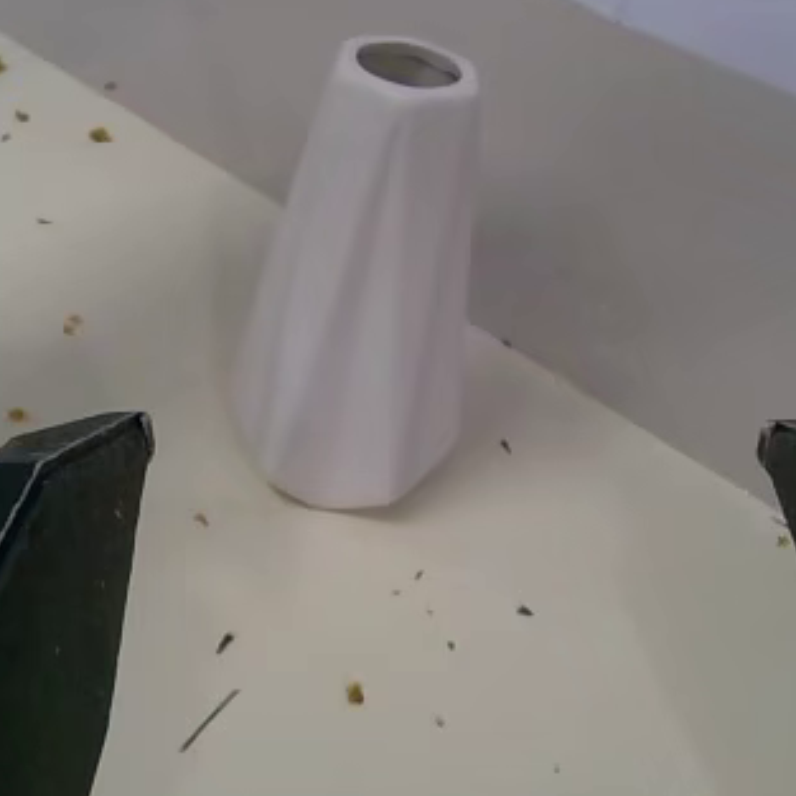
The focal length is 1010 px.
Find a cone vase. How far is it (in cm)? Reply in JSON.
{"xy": [362, 281], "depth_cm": 29.2}
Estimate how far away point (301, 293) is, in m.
0.303
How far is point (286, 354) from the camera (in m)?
0.314
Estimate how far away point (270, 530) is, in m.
0.334
